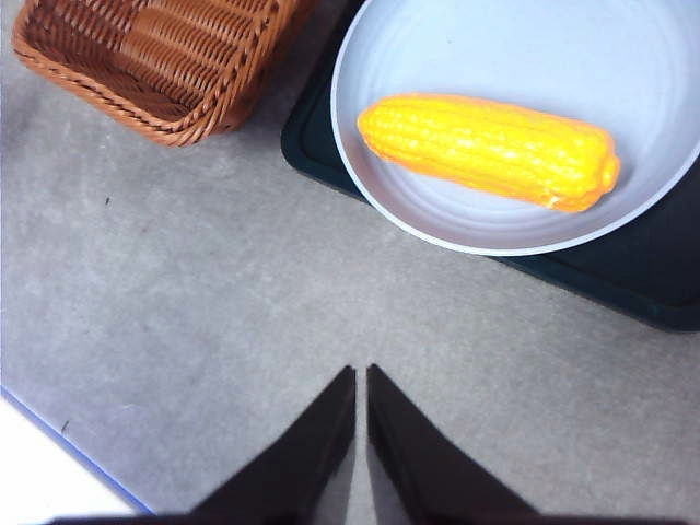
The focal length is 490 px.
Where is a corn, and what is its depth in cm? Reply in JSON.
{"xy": [550, 161], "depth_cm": 22.8}
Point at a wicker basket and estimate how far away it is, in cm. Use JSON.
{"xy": [176, 70], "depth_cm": 35.3}
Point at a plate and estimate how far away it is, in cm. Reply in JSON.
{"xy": [614, 65], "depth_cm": 27.1}
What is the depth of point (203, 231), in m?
0.331
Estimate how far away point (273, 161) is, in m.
0.327
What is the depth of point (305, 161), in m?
0.312
